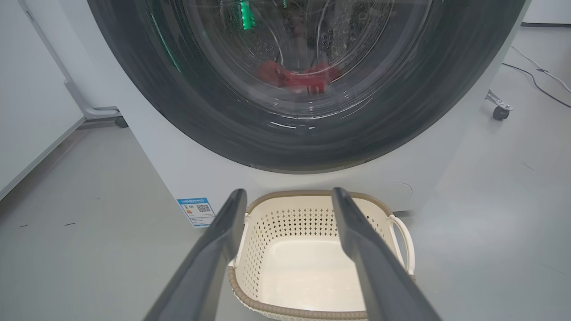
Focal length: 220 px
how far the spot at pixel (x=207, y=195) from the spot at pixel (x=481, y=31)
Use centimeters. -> 47.3cm
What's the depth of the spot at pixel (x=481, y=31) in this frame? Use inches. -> 9.0in
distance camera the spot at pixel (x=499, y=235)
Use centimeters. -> 46.9cm
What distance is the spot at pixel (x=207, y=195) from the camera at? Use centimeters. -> 43.5cm
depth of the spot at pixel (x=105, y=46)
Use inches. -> 9.8in
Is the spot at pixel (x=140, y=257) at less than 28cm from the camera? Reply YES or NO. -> NO
